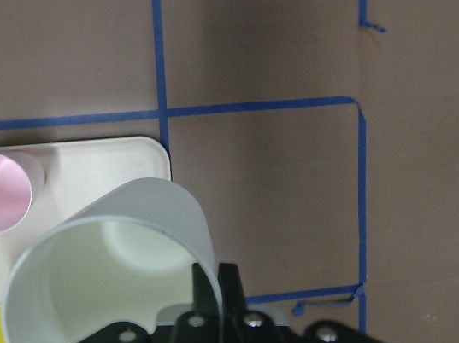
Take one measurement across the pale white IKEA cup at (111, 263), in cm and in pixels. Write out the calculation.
Real span ≈ 7.8 cm
Edge pixels: (6, 288), (211, 240)
Span in pixels = √((211 - 6)² + (288 - 240)²) = 211 px
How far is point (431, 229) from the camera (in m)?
0.51
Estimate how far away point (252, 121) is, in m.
0.47
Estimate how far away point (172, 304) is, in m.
0.19
